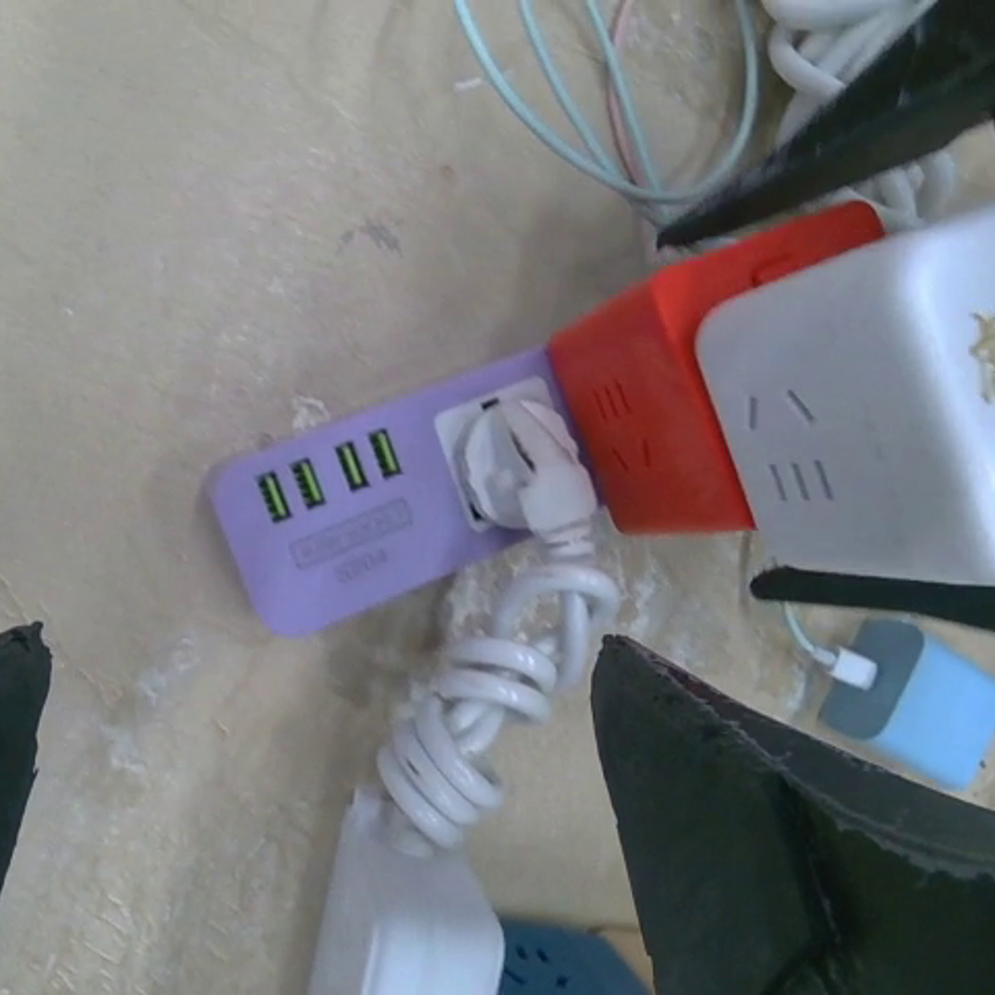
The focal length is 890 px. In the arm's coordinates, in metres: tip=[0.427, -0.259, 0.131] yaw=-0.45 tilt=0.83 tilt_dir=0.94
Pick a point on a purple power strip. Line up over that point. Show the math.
Purple power strip: at (326, 558)
Where the gripper would land: (270, 591)
Gap right in the picture ≈ 0.014 m
Gap up in the picture ≈ 0.008 m
Picture right, in the arm's axes = (cos(yaw), sin(yaw)) = (cos(-0.45), sin(-0.45)) = (0.900, -0.435)
Picture up, in the arm's axes = (-sin(yaw), cos(yaw)) = (0.435, 0.900)
Move = gap right × picture right + gap up × picture up = 0.014 × (0.900, -0.435) + 0.008 × (0.435, 0.900) = (0.016, 0.001) m
Goal = tip + move = (0.427, -0.259) + (0.016, 0.001) = (0.443, -0.258) m
Distance to move = √(0.016² + 0.001²) = 0.016 m
Lined up to begin with (within 0.02 m)? 0.016 < 0.02, so yes
